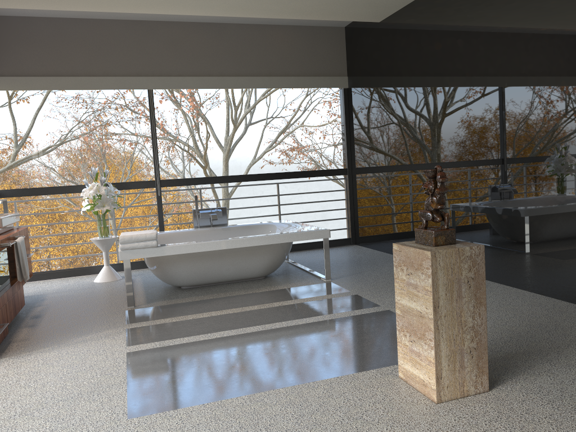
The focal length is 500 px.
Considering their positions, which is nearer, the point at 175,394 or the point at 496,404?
the point at 496,404

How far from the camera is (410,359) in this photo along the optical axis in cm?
244

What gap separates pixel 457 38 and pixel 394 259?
2980mm

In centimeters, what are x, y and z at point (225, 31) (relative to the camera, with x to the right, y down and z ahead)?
(-78, -227, 630)

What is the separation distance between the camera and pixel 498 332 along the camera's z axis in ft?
10.3

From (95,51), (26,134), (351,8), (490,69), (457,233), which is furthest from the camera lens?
(26,134)

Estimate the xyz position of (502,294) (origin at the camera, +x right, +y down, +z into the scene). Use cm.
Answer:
(172, 67, 400)

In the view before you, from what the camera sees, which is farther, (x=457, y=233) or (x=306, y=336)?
(x=457, y=233)

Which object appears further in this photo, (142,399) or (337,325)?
(337,325)

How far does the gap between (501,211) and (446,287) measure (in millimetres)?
2330

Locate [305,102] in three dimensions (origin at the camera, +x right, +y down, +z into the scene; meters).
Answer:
(0.31, -1.94, 8.88)

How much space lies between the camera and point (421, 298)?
7.53 ft

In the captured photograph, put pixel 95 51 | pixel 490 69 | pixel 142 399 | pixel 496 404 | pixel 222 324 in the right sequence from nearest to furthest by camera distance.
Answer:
pixel 496 404
pixel 142 399
pixel 222 324
pixel 490 69
pixel 95 51

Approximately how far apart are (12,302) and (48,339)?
26.2 inches

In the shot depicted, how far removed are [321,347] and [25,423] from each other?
1.62 m

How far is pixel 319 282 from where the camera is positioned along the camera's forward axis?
15.8 ft

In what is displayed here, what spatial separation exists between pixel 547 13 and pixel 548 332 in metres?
2.28

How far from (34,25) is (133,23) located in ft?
3.55

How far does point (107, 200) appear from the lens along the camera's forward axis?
543 cm

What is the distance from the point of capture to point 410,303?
2393 millimetres

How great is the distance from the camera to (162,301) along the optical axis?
14.6 feet

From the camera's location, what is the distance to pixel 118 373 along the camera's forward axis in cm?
284

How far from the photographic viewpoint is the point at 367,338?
3.17 meters
